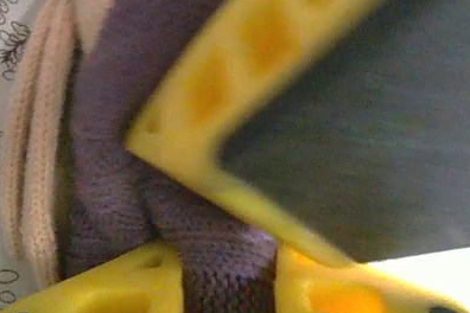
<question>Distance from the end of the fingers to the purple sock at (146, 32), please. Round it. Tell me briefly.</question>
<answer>The separation between the fingertips and the purple sock at (146, 32) measures 5 cm.</answer>
